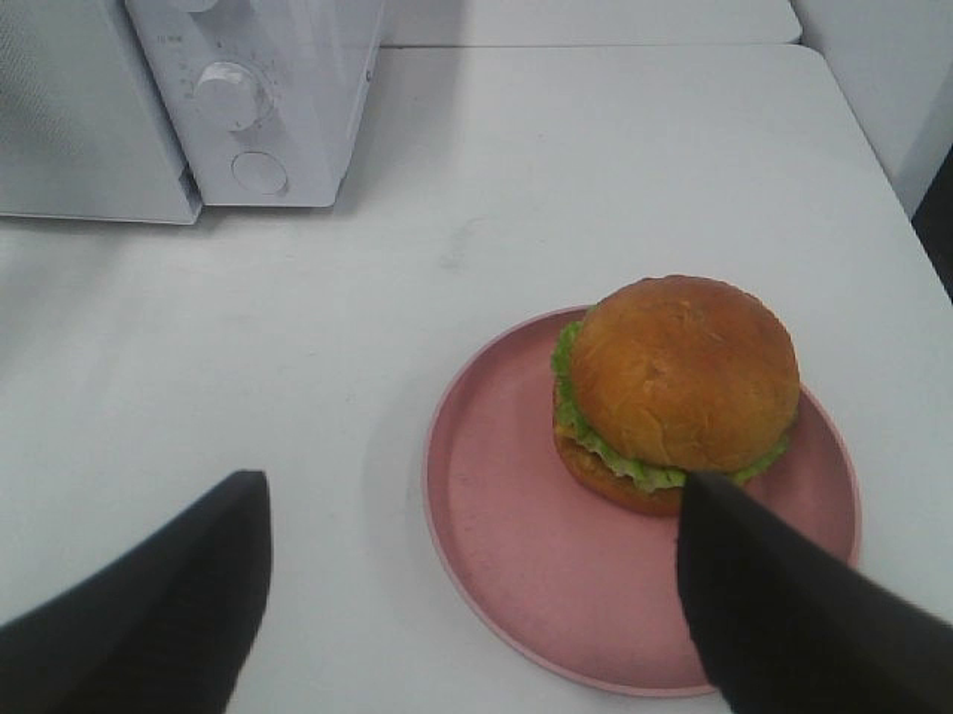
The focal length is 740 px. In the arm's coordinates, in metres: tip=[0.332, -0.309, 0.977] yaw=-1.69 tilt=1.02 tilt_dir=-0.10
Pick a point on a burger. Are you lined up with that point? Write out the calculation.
Burger: at (678, 390)
Going straight down, the gripper lands: below the picture
Gap right in the picture ≈ 0.082 m
Gap up in the picture ≈ 0.116 m
Picture right, in the arm's axes = (cos(yaw), sin(yaw)) = (cos(-1.69), sin(-1.69)) = (-0.119, -0.993)
Picture up, in the arm's axes = (-sin(yaw), cos(yaw)) = (0.993, -0.119)
Move = gap right * picture right + gap up * picture up = 0.082 * (-0.119, -0.993) + 0.116 * (0.993, -0.119) = (0.105, -0.095) m
Target = tip + move = (0.332, -0.309) + (0.105, -0.095) = (0.437, -0.404) m
Length of the move = sqrt(0.105^2 + (-0.095)^2) = 0.142 m
Lined up (within 0.02 m)? 0.142 >= 0.02, so no
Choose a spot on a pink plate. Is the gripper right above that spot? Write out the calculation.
Pink plate: at (507, 522)
Going straight down, the gripper lands: below the picture
Gap right in the picture ≈ 0.013 m
Gap up in the picture ≈ 0.100 m
Picture right, in the arm's axes = (cos(yaw), sin(yaw)) = (cos(-1.69), sin(-1.69)) = (-0.119, -0.993)
Picture up, in the arm's axes = (-sin(yaw), cos(yaw)) = (0.993, -0.119)
Move = gap right * picture right + gap up * picture up = 0.013 * (-0.119, -0.993) + 0.100 * (0.993, -0.119) = (0.098, -0.025) m
Target = tip + move = (0.332, -0.309) + (0.098, -0.025) = (0.430, -0.334) m
Length of the move = sqrt(0.098^2 + (-0.025)^2) = 0.101 m
Lined up (within 0.02 m)? 0.101 >= 0.02, so no
